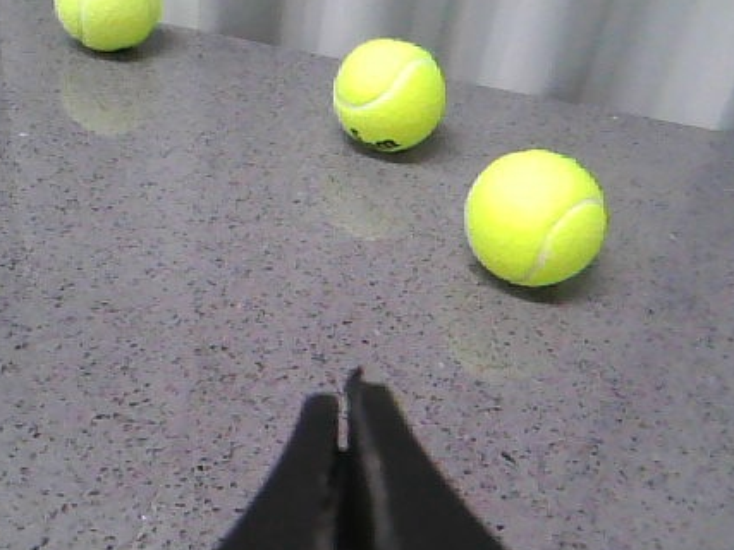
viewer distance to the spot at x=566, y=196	40 cm
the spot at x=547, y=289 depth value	43 cm
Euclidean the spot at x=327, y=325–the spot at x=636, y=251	19 cm
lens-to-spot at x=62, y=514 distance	28 cm
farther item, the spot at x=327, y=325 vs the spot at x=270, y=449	the spot at x=327, y=325
